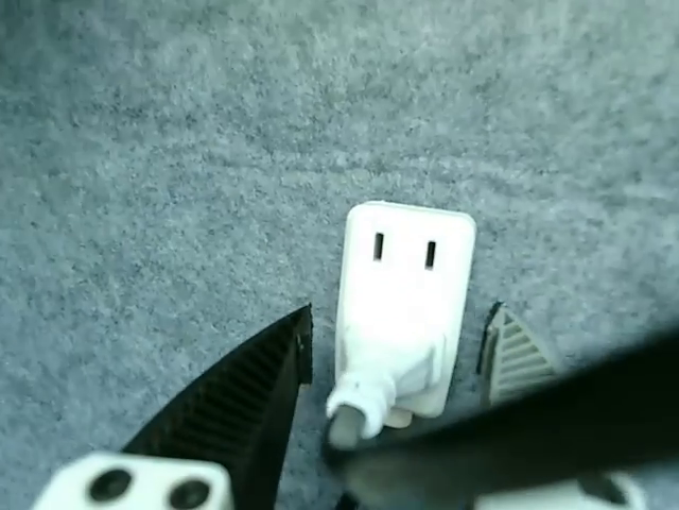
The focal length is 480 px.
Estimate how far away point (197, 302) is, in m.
0.141
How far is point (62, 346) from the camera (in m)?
0.159
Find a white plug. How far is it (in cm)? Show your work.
Position in the image: (406, 265)
Edge pixels: (338, 314), (460, 331)
Apparent size = √((460 − 338)² + (331 − 314)²) = 123 px
True size ≈ 3.0 cm
Distance = focal length × true size ÷ apparent size = 480 × 3.0 ÷ 123 = 11.7 cm
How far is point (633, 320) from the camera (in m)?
0.108
